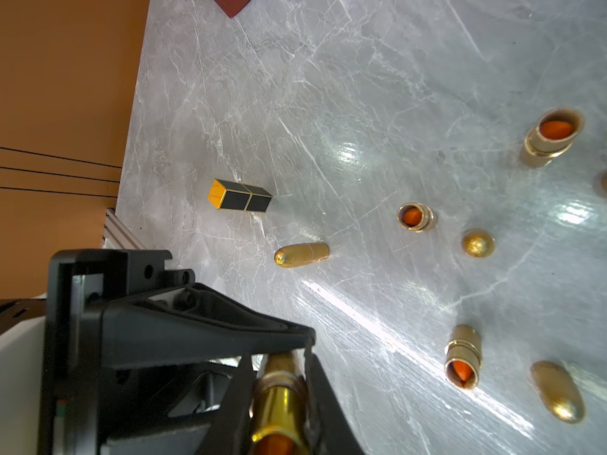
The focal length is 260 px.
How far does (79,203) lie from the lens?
1.764ft

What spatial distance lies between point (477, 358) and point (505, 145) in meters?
0.137

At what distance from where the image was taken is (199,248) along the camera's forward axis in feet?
1.278

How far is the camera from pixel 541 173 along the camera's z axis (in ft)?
0.606

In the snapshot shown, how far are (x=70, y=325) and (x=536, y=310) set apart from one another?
264mm

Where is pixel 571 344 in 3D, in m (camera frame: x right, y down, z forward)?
(0.167, 0.069, 0.178)

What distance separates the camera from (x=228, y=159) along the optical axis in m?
0.354

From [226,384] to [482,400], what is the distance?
19.0 cm

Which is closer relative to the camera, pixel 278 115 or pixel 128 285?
pixel 128 285

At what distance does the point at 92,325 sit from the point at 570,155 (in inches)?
10.78

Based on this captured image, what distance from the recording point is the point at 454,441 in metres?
0.211

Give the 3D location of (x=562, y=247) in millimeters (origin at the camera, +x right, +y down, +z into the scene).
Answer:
(164, 12, 180)

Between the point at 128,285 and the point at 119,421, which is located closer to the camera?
the point at 119,421

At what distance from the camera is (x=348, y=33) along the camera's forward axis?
25.9 cm

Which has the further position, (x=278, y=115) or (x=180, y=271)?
(x=278, y=115)

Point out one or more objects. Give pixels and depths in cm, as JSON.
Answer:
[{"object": "lipstick", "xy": [276, 398], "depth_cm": 7.3}]

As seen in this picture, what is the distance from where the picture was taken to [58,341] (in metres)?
0.091

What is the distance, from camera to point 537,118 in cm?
18.6
